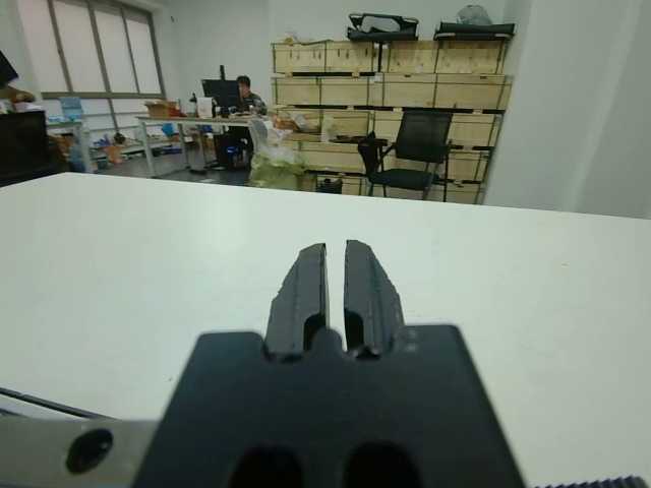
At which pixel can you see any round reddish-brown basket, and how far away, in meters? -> I can't see the round reddish-brown basket here.
